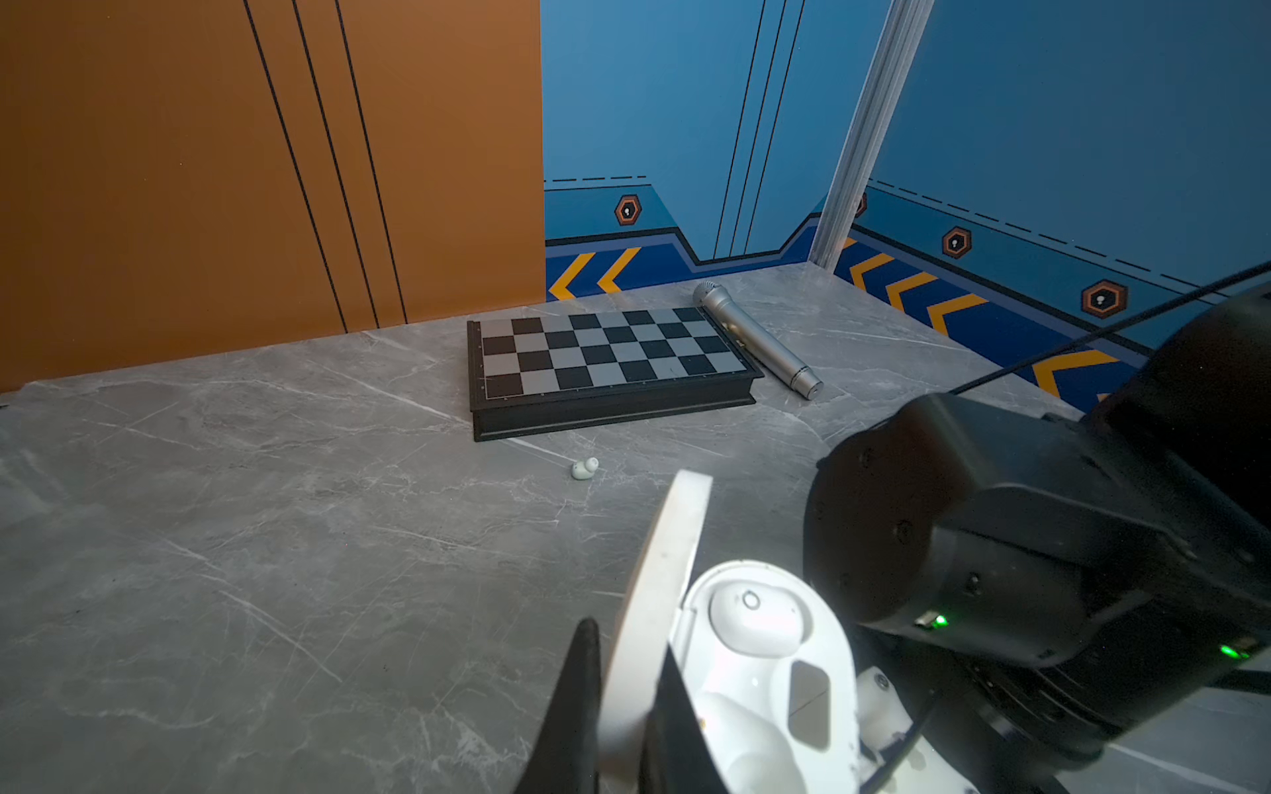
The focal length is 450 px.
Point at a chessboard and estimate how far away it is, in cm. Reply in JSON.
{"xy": [571, 370], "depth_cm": 47.7}
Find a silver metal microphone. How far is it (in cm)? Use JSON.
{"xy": [712, 296], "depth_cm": 64.1}
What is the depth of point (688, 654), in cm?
9.9
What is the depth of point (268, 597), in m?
0.311
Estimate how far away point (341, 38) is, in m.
0.438
